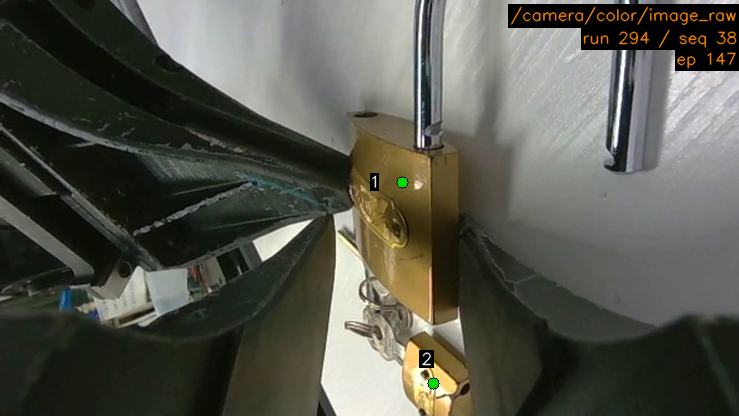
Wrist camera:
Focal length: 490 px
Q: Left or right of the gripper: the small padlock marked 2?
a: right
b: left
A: a
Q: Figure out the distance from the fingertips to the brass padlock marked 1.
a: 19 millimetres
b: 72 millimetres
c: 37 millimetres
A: a
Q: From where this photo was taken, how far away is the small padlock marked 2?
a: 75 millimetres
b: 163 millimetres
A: b
